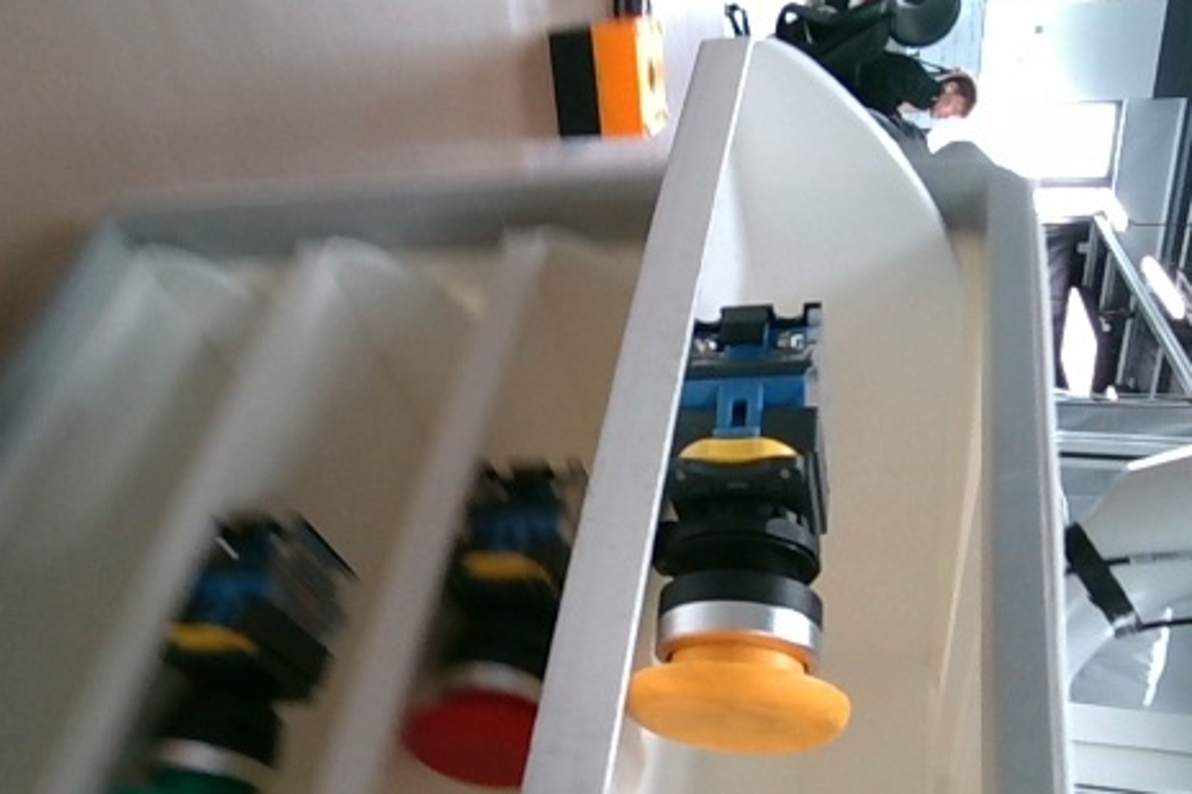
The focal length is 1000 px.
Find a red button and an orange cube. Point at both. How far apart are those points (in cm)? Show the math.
Red button: pixel (484, 728), depth ≈ 22.2 cm
Orange cube: pixel (607, 73), depth ≈ 69.3 cm
Difference across the image ≈ 34.4 cm
Depth difference = 69.3 - 22.2 = 47.1 cm
Distance = √(difference across the image² + depth difference²) = √(34.4² + 47.1²) = 58.3 cm
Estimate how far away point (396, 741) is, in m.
0.22
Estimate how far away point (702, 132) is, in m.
0.19
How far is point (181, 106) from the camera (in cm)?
35.3
